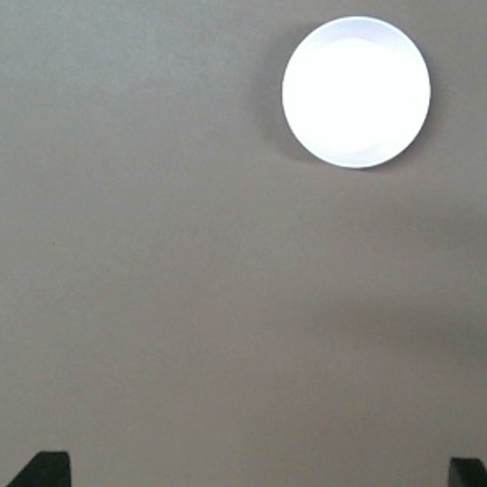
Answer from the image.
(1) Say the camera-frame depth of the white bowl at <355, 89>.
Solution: 55.8 cm or so.
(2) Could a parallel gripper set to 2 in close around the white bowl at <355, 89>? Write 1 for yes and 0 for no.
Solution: 0
